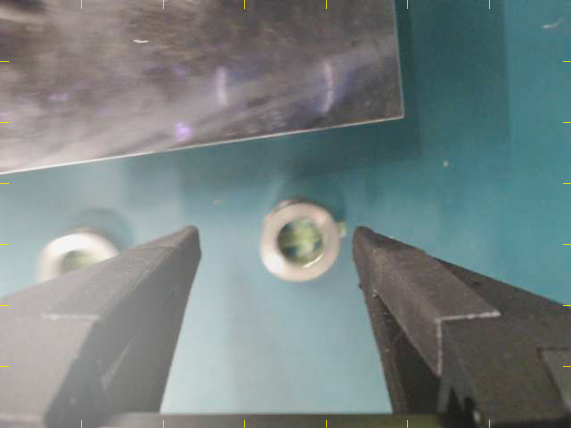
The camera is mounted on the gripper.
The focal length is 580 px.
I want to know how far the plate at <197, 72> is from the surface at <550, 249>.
roughly 12.9 cm

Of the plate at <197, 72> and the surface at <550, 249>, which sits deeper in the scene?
Probably the surface at <550, 249>.

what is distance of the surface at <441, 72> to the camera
18.0 cm, roughly.

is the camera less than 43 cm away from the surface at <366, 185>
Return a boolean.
True

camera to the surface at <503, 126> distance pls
It's roughly 18.4 cm from the lens.

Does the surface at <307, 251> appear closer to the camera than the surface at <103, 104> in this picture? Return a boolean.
False

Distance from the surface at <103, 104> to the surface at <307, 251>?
Roughly 7.9 cm in a straight line.

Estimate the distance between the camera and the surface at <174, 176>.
Close to 18.6 cm.

